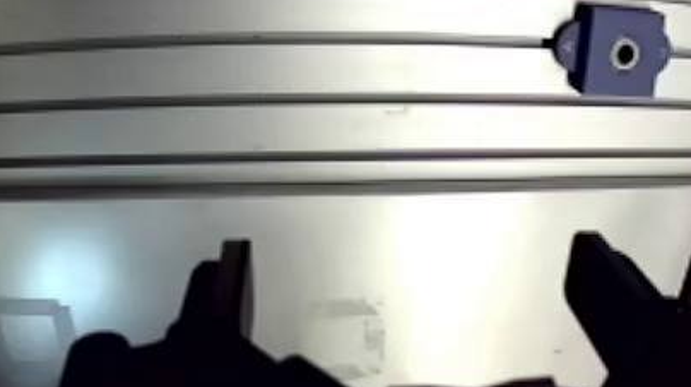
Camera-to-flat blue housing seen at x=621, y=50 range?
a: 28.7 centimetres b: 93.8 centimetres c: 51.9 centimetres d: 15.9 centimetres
c: 51.9 centimetres
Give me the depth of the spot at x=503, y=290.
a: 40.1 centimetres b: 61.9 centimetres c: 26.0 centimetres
b: 61.9 centimetres
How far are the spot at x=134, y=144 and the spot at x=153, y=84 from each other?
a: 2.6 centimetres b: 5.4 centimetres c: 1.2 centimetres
b: 5.4 centimetres
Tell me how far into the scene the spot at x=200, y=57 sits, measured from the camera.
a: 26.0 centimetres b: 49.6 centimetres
b: 49.6 centimetres
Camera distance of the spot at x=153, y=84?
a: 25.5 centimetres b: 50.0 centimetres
b: 50.0 centimetres
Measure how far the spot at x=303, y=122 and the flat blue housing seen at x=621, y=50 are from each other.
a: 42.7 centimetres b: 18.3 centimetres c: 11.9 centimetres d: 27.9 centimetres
d: 27.9 centimetres
